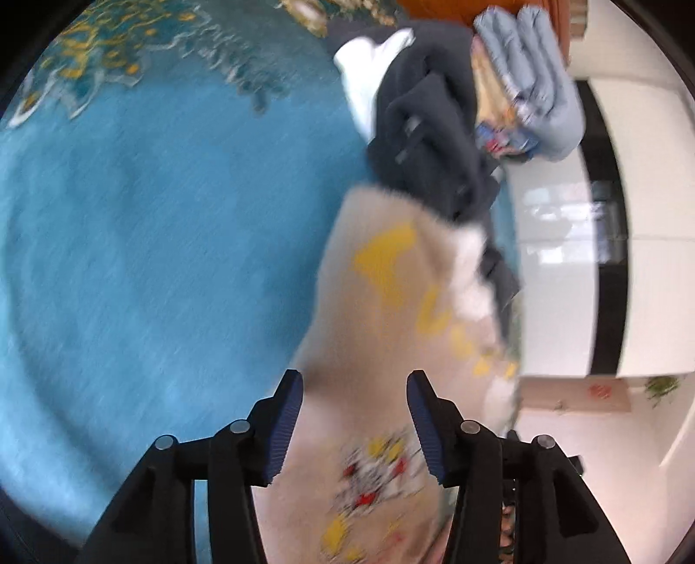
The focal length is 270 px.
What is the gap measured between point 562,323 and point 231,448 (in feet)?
6.605

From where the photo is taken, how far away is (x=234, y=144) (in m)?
0.128

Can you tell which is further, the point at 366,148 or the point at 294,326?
the point at 366,148

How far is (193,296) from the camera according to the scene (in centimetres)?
11.6

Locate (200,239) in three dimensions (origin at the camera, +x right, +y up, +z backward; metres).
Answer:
(-0.078, 0.034, -0.118)

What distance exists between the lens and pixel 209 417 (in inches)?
4.63

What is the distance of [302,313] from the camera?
171mm

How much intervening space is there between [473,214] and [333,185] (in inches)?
5.82

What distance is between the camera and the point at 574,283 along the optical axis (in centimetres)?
128.2

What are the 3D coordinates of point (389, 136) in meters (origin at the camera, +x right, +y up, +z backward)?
(0.032, 0.144, -0.194)

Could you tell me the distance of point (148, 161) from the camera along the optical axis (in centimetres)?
9.0

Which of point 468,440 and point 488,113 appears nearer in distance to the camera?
point 468,440

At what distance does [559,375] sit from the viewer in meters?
1.525

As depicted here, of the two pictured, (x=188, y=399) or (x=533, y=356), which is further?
(x=533, y=356)

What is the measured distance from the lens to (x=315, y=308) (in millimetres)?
180

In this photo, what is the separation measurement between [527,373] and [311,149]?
216.8 centimetres

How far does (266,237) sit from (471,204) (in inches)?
7.91

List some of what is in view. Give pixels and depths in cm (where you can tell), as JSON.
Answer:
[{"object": "blue patterned rug", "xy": [152, 243], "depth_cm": 9.8}, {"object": "beige fuzzy sweater", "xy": [391, 313]}]
